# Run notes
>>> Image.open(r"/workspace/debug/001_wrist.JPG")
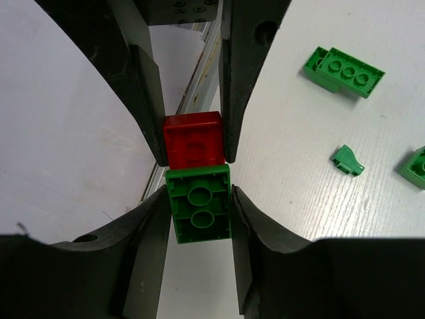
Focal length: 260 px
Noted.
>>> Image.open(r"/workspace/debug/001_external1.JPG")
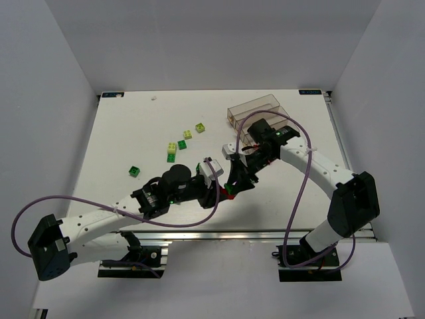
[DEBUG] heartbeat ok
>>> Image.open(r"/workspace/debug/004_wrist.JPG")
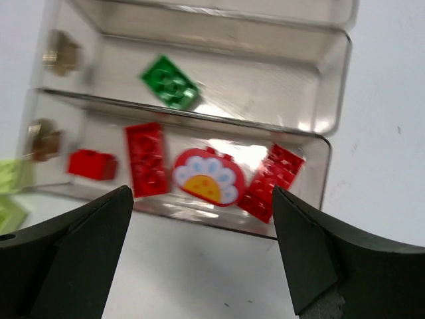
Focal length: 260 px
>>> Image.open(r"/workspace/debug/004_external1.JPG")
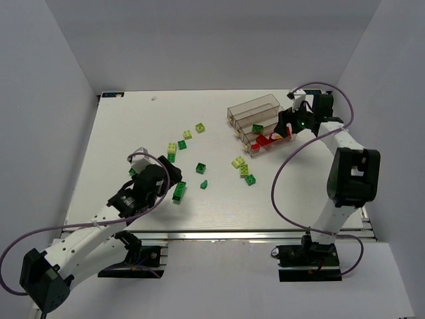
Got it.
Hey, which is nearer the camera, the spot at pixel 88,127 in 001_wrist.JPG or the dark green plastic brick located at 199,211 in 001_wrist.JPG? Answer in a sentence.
Of the spot at pixel 88,127 in 001_wrist.JPG and the dark green plastic brick located at 199,211 in 001_wrist.JPG, the shallower in depth is the dark green plastic brick located at 199,211 in 001_wrist.JPG.
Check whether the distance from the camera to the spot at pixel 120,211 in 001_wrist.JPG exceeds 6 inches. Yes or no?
yes
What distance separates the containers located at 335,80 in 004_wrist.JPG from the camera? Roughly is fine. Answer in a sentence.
The scene depth at the containers located at 335,80 in 004_wrist.JPG is 8 inches.
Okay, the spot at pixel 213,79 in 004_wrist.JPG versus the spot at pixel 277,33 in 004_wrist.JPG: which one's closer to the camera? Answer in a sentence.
Weighing the spot at pixel 213,79 in 004_wrist.JPG against the spot at pixel 277,33 in 004_wrist.JPG for camera distance, the nearer is the spot at pixel 277,33 in 004_wrist.JPG.
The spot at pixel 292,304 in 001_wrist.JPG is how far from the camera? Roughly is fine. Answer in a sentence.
From where the picture was taken, the spot at pixel 292,304 in 001_wrist.JPG is about 2 inches away.
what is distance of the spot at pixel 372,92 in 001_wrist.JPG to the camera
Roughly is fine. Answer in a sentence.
In camera coordinates, the spot at pixel 372,92 in 001_wrist.JPG has a depth of 11 inches.
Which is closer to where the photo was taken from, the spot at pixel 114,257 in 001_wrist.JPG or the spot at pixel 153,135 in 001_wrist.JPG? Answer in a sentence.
Of the spot at pixel 153,135 in 001_wrist.JPG and the spot at pixel 114,257 in 001_wrist.JPG, the one nearer the lens is the spot at pixel 114,257 in 001_wrist.JPG.
